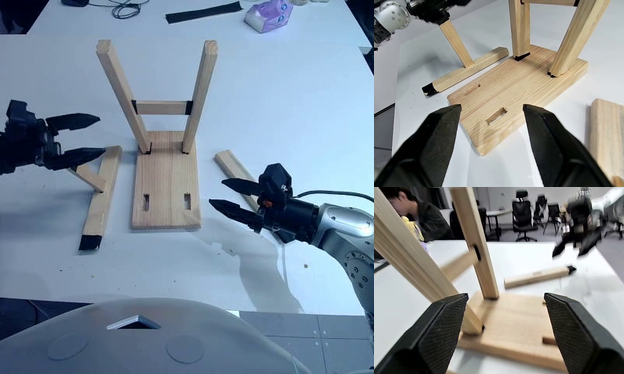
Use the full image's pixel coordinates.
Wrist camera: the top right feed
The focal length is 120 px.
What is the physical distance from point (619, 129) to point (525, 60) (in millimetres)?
186

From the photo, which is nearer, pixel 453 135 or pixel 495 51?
pixel 453 135

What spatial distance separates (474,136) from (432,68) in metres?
0.318

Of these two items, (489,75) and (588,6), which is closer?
(588,6)

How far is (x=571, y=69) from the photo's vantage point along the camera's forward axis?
7.97 inches

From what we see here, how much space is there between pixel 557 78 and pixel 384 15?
0.364 metres

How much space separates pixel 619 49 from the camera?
23.3 centimetres

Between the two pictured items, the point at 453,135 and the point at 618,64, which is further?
the point at 618,64

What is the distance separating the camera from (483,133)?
165mm

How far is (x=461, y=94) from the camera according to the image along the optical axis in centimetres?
23.3

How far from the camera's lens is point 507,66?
254 mm

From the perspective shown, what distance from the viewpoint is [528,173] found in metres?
0.141

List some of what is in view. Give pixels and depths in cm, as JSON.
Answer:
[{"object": "board", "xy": [526, 83], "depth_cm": 20.6}]

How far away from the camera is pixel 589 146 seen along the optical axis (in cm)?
14.2

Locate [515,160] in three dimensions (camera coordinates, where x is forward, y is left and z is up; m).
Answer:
(0.155, -0.024, -0.078)

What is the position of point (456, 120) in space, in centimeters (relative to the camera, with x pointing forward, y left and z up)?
(9.3, 3.2, -1.6)

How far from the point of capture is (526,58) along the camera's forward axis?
0.839 feet

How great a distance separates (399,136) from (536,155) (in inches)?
10.65
